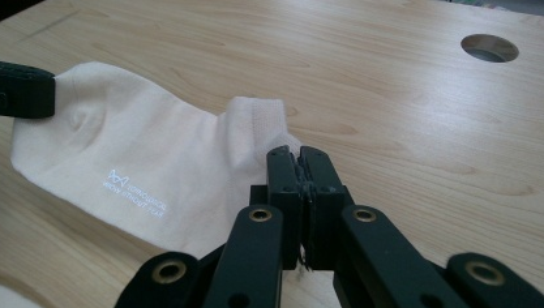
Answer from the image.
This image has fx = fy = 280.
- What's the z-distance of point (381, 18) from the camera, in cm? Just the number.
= 32.2
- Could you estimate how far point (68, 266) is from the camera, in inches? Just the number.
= 6.6
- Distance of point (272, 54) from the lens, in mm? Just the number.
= 290
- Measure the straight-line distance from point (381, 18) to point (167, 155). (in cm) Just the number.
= 29.0
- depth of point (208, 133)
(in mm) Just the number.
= 162
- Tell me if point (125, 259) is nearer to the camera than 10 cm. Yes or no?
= No.
